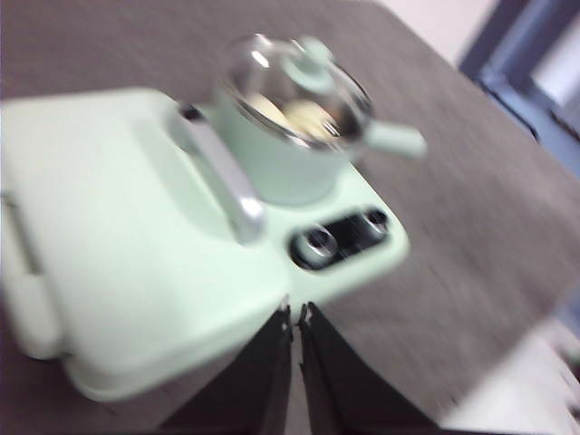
How far off is the surface at x=267, y=69 from whoever took this picture?
A: 116 millimetres B: 423 millimetres C: 61 millimetres D: 222 millimetres
B

how far away is the surface at x=301, y=267 from the surface at x=407, y=271
A: 332 millimetres B: 598 millimetres C: 102 millimetres D: 184 millimetres
D

Work out how far the surface at x=407, y=271 is from the camera's viewpoint.
A: 3419 millimetres B: 1811 millimetres C: 508 millimetres D: 959 millimetres
C

For the surface at x=256, y=178 and the surface at x=253, y=408, which is farther from the camera?
A: the surface at x=253, y=408 B: the surface at x=256, y=178
B

Give the depth of the surface at x=190, y=227 relative to the camera.
A: 233 millimetres B: 657 millimetres C: 465 millimetres D: 329 millimetres
D

Which lies at the greater depth: the surface at x=417, y=99 or the surface at x=301, y=267?
A: the surface at x=417, y=99 B: the surface at x=301, y=267
A

How far off is the surface at x=190, y=227 from the surface at x=267, y=69?
A: 363 millimetres B: 194 millimetres
B

